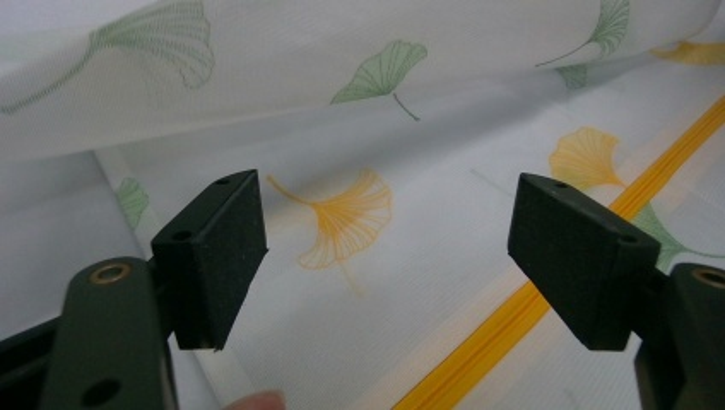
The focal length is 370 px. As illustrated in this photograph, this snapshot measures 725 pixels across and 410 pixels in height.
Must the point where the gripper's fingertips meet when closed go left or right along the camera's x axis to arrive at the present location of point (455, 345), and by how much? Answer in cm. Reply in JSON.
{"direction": "right", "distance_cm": 2.8}

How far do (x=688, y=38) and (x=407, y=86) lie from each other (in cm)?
20.8

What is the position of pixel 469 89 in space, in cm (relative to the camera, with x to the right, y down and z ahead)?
(6.3, -6.8, 21.8)

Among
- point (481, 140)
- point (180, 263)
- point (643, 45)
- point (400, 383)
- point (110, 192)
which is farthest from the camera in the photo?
point (643, 45)

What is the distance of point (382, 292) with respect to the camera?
0.469ft

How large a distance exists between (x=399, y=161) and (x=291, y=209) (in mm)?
58

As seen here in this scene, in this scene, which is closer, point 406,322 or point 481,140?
point 406,322

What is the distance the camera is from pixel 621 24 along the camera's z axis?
0.221 metres

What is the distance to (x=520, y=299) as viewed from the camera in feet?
0.469

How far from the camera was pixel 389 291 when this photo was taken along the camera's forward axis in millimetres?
143

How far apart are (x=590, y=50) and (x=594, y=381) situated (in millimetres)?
192

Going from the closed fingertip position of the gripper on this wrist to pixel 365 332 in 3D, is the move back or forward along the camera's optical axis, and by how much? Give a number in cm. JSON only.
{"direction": "forward", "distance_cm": 2.6}

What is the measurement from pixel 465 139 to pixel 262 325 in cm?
13.3

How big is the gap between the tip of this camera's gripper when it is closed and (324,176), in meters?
0.073

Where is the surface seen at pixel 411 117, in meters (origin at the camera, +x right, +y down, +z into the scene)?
(0.026, -0.048, 0.202)

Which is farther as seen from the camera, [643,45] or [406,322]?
[643,45]

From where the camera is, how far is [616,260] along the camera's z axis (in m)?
0.074

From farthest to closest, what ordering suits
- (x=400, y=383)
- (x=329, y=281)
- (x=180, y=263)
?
(x=329, y=281) > (x=400, y=383) > (x=180, y=263)

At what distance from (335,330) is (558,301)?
0.248 feet

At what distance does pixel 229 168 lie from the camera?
178 millimetres

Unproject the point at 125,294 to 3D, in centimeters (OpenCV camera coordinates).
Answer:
(-4.0, 1.5, 6.2)

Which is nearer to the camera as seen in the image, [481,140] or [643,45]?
[481,140]

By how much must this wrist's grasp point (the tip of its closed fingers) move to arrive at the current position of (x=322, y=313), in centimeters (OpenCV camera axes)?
(-2.0, 4.5, 3.0)

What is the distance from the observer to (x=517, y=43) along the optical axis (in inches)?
8.21

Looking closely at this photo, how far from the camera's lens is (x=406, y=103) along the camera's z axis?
20.9cm

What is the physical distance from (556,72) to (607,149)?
66mm

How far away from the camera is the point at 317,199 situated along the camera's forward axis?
0.169 m
